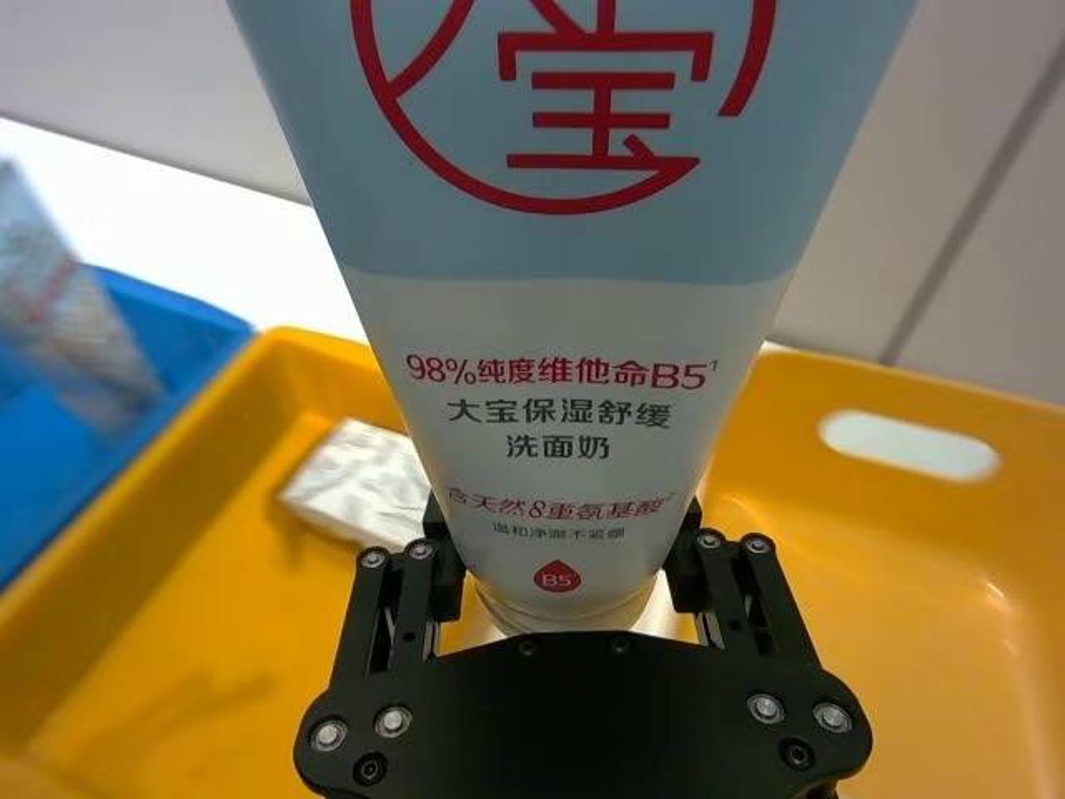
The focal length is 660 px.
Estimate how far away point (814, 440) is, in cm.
34.6
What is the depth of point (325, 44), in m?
0.06
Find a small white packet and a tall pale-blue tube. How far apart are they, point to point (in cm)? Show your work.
Small white packet: pixel (358, 473), depth ~ 35.1 cm
Tall pale-blue tube: pixel (559, 335), depth ~ 8.9 cm
Difference in the image plane ~ 11.0 cm
Depth difference = 35.1 - 8.9 = 26.2 cm
Straight-line distance = sqrt(difference in the image plane**2 + depth difference**2) = sqrt(11.0**2 + 26.2**2) = 28.4 cm
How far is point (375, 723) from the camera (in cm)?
10.6
